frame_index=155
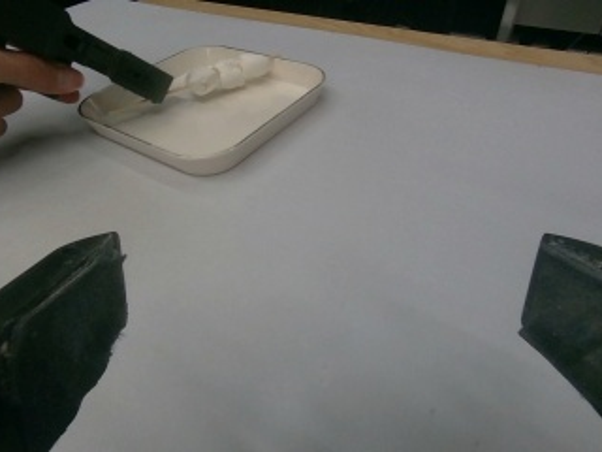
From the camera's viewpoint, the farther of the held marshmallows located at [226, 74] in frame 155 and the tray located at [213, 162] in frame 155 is the held marshmallows.
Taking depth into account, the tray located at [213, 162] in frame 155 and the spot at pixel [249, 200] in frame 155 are 0.03 m apart.
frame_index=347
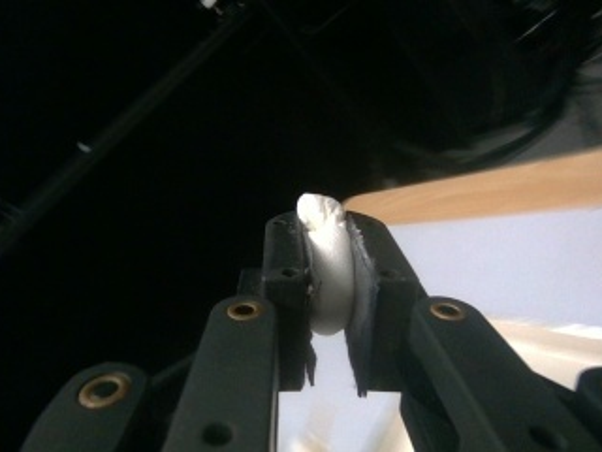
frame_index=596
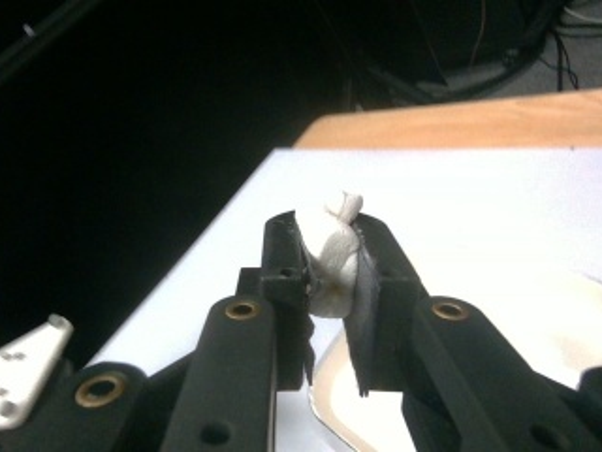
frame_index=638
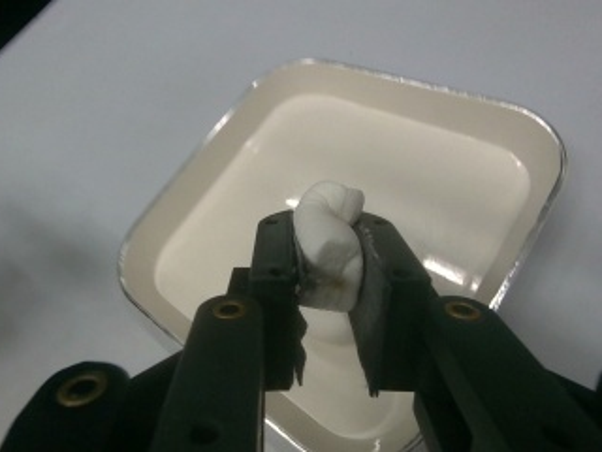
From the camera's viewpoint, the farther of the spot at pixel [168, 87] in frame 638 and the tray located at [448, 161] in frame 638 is the spot at pixel [168, 87] in frame 638.
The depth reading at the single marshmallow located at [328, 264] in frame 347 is 0.09 m.
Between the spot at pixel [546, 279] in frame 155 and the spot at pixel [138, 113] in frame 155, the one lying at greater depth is the spot at pixel [138, 113] in frame 155.
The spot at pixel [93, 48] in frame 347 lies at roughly 0.72 m from the camera.
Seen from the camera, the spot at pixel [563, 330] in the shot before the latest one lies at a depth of 0.24 m.
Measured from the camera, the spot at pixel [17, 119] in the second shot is 0.66 m away.
